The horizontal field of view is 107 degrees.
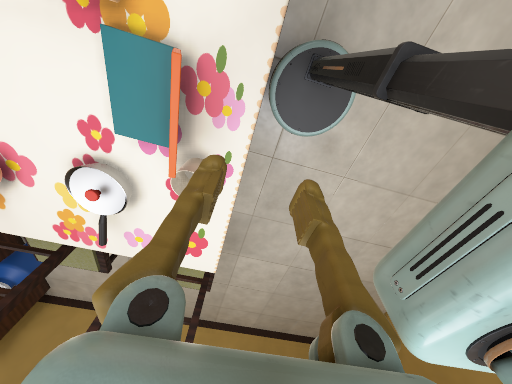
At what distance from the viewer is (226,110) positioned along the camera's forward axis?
47.3 cm

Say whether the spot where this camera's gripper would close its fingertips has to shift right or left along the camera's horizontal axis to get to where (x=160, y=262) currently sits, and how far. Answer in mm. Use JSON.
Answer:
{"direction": "left", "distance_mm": 34}

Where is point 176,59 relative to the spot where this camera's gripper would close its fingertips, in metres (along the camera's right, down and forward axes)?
(-0.122, -0.194, 0.151)

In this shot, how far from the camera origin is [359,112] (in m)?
1.16

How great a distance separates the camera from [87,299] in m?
2.53

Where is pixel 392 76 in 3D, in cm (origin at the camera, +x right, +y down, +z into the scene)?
(23.5, -19.9, 33.1)

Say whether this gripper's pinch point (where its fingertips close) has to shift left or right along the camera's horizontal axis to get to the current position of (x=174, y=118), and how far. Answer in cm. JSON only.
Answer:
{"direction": "left", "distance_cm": 14.5}

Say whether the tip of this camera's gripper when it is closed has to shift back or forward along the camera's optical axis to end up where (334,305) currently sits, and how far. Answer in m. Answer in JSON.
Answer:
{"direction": "back", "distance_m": 0.060}

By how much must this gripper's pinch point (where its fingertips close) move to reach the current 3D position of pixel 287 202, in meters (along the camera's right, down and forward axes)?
(0.252, 0.089, 1.413)

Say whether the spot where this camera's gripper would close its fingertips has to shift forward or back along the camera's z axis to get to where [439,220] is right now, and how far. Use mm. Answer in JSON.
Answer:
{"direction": "forward", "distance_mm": 25}

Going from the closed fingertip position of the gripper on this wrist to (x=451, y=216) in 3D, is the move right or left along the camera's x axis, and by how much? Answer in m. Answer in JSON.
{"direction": "right", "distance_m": 0.153}

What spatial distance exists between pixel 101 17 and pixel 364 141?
1.34 metres

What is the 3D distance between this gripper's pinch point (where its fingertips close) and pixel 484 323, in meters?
0.19

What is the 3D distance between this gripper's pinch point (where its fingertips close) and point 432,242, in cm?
15.4

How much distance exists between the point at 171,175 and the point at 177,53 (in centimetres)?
21.3

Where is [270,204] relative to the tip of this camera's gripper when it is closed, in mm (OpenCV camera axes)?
(116, 106, 1430)

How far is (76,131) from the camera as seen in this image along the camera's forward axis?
1.690 feet

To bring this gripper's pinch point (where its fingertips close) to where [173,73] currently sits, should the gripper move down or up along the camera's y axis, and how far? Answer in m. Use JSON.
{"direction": "up", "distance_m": 0.179}

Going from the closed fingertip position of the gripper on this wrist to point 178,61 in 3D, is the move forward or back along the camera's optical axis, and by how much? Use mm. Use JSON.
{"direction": "forward", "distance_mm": 153}
